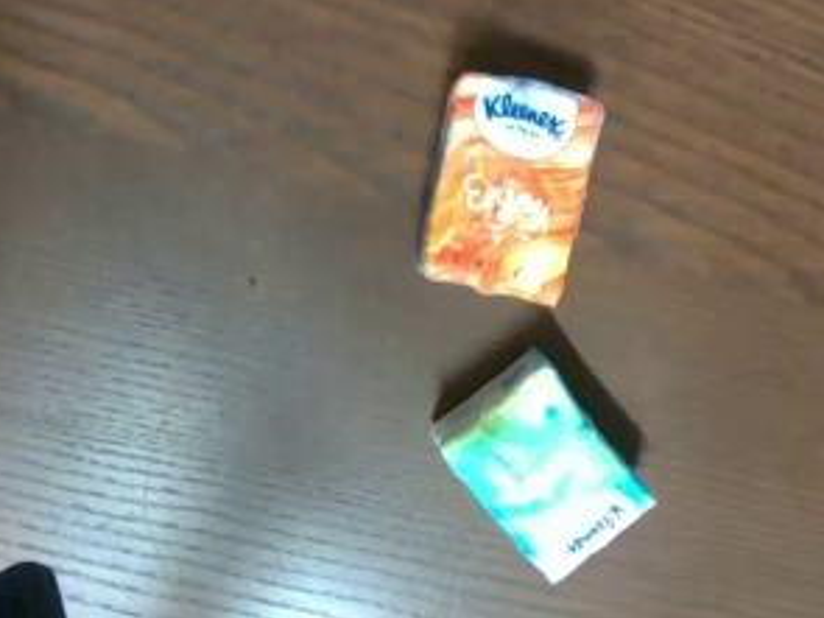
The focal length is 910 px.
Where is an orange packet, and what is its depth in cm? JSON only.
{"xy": [520, 127], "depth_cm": 31.0}
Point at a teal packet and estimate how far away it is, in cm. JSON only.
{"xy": [532, 460], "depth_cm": 33.2}
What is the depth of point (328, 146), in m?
0.330
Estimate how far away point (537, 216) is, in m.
0.316
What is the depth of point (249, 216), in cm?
32.9
